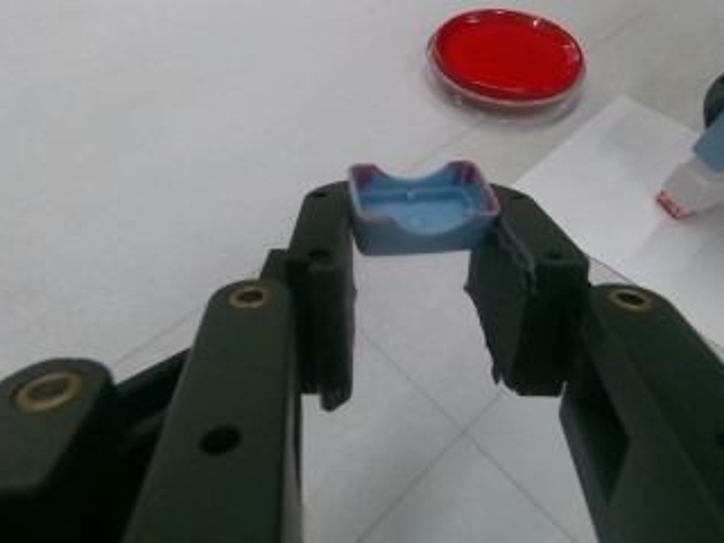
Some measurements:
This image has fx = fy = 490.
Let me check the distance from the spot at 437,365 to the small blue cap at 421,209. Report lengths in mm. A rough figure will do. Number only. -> 91
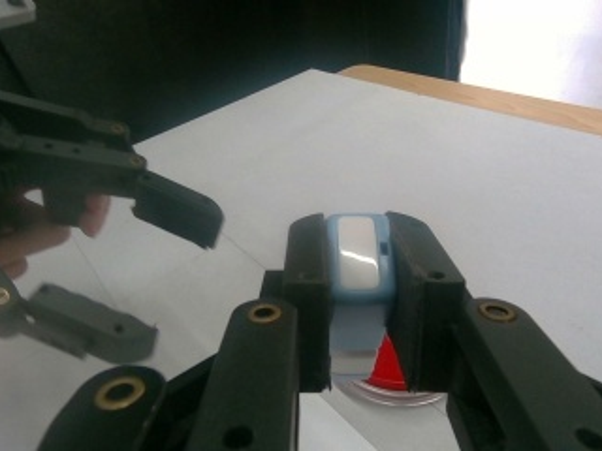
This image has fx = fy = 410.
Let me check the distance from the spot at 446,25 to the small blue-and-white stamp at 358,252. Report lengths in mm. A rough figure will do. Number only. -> 1467
